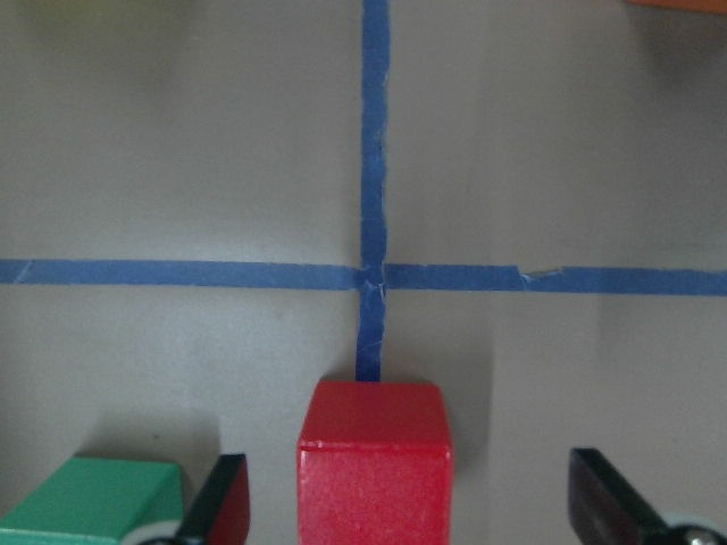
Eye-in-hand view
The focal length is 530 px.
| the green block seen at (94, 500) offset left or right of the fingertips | left 11.3 cm |
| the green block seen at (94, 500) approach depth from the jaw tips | 3.2 cm |
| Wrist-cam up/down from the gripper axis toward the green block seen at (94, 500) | down |
